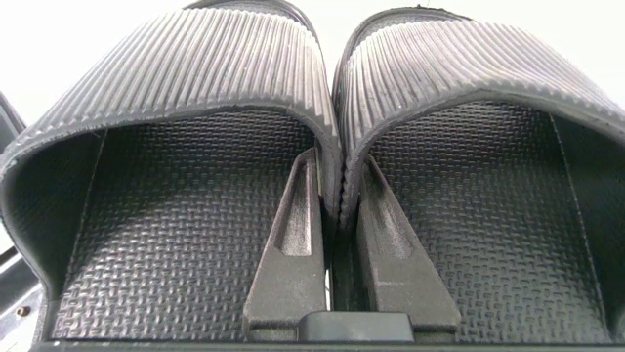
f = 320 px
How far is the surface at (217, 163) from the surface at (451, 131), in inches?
~3.4 in.
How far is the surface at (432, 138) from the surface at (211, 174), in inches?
~3.2 in.
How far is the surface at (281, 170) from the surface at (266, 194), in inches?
~0.5 in.
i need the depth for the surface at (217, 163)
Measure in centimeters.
~11.5 cm.
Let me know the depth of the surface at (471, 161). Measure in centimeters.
~11.8 cm.
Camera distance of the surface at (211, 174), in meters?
~0.114 m.
